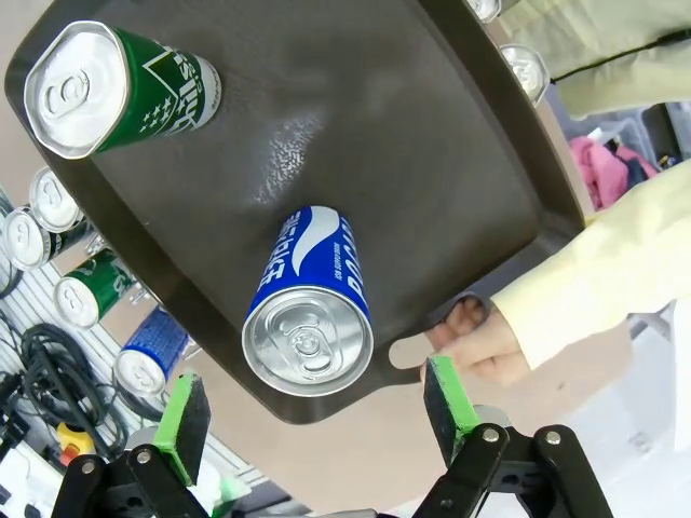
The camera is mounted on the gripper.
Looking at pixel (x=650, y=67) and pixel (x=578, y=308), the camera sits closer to pixel (x=578, y=308).
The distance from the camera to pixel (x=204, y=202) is 267 millimeters.
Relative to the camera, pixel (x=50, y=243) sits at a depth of 263 millimeters.
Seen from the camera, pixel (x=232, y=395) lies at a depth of 488 millimeters.
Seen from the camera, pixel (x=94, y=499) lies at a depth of 72 millimeters.
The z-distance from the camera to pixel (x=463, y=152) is 269 millimeters.
